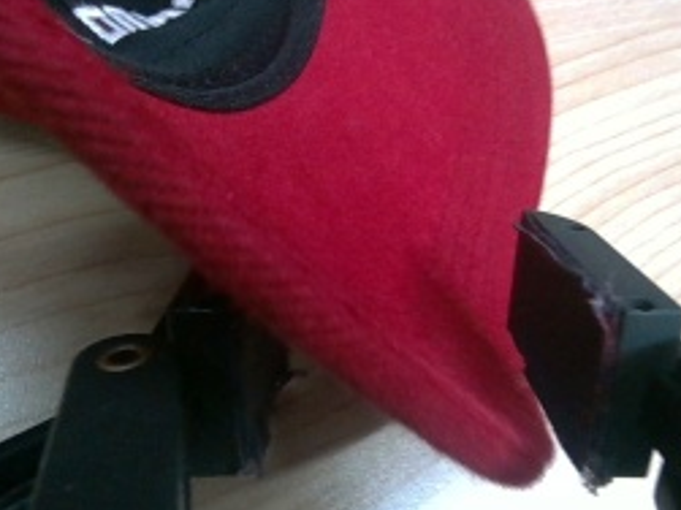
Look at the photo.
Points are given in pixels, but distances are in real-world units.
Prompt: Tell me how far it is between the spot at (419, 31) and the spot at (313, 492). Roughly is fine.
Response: 13 centimetres.

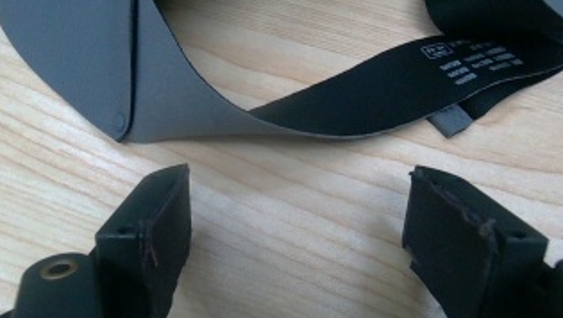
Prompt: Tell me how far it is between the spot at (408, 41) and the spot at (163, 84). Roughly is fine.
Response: 10 centimetres.

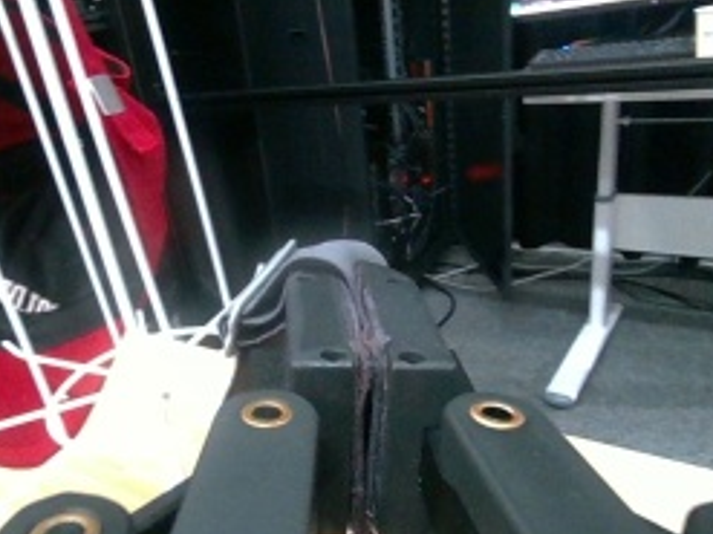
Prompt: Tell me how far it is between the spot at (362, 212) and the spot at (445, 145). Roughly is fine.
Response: 56 centimetres.

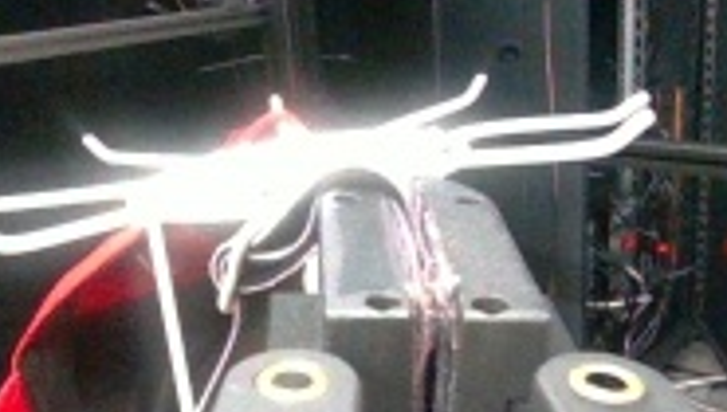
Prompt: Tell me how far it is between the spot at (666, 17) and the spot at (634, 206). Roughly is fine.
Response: 45 centimetres.

